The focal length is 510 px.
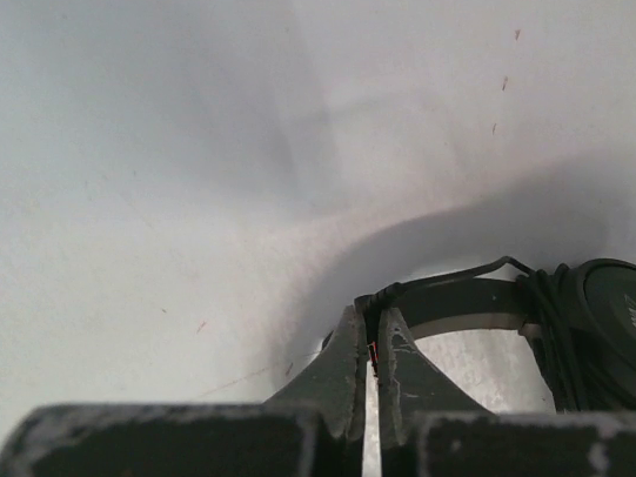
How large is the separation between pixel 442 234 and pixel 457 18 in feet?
0.23

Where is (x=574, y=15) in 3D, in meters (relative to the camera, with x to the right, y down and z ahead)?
(0.082, -0.072, 0.154)

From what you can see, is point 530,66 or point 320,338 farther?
point 320,338

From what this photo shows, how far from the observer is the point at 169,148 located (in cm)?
15.7

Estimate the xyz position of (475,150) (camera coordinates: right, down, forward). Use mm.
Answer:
(54, -30, 169)

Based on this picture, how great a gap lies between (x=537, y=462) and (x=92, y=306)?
0.17m

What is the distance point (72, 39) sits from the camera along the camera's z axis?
14.2cm

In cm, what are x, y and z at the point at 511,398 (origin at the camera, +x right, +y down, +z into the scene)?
(8.9, 7.3, 21.9)

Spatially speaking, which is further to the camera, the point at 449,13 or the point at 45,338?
the point at 45,338

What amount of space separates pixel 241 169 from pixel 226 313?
52 mm

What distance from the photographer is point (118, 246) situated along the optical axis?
16.7cm

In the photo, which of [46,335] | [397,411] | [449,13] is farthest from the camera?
[46,335]

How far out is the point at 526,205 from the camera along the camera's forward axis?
180 mm

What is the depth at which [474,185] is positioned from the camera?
0.17 meters

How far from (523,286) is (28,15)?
169 millimetres

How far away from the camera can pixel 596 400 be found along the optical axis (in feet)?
0.50

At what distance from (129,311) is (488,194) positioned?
13.0 cm

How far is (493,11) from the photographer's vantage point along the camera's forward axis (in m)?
0.15

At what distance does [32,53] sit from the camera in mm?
143

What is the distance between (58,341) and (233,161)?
8.5 cm

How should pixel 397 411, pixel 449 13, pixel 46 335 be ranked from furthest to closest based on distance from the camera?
pixel 46 335
pixel 449 13
pixel 397 411

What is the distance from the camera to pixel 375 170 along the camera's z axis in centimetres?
16.7

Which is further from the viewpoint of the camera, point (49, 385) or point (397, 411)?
point (49, 385)
